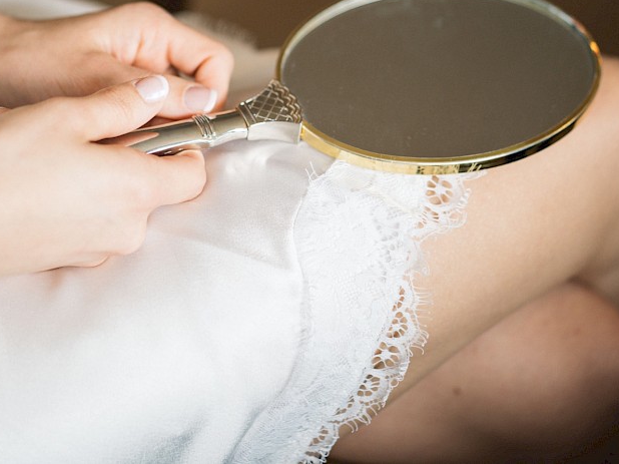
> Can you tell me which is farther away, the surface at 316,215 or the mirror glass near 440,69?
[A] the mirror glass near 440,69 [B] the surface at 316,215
A
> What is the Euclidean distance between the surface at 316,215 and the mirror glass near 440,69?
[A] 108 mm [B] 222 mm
A
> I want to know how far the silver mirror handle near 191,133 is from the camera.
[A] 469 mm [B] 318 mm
A
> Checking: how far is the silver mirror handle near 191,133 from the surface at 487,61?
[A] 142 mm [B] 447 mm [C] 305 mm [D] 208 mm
A
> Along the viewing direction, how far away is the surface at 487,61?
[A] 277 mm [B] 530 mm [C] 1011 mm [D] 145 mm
B
